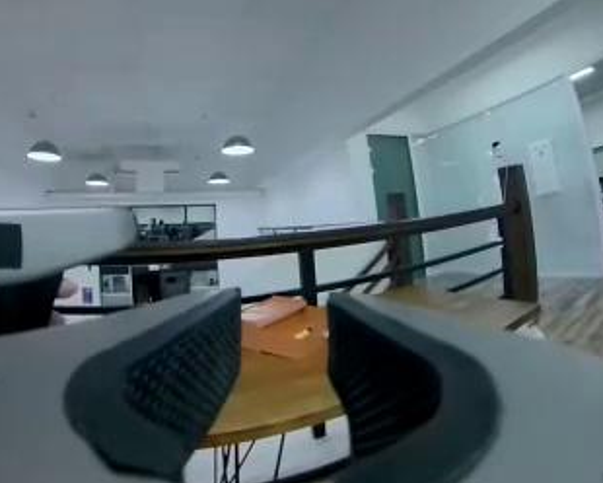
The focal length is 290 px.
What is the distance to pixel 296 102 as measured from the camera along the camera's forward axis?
4.214 m

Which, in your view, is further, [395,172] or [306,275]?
[395,172]

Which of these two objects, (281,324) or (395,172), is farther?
(395,172)

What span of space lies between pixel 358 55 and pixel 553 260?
10.846ft

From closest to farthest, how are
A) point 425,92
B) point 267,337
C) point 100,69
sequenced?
point 267,337, point 425,92, point 100,69

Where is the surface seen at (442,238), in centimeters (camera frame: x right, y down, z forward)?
(213.7, 3.1, 434.8)

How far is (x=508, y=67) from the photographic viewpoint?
2.775m

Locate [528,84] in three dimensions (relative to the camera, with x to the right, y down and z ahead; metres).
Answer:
(2.763, -1.668, 2.672)

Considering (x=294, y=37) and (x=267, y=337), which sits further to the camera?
(x=294, y=37)

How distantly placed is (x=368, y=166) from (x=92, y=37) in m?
3.961

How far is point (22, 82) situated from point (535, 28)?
228.99 inches

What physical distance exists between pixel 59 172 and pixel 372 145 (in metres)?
6.410

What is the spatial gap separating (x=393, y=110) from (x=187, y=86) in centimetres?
308.3

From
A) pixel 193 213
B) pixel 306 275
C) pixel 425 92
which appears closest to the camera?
pixel 306 275

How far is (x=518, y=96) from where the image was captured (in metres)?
2.854

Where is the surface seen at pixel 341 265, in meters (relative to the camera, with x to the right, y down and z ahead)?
(0.366, 0.230, 2.795)

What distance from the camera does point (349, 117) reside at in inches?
124.25

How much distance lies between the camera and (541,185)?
9.645 feet

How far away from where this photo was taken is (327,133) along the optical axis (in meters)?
3.614

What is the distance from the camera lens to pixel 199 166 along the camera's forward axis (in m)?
6.349

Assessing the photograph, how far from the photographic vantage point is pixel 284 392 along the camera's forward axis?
569 millimetres

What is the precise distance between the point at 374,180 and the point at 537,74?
99.03 inches

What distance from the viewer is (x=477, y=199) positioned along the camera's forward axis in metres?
3.777
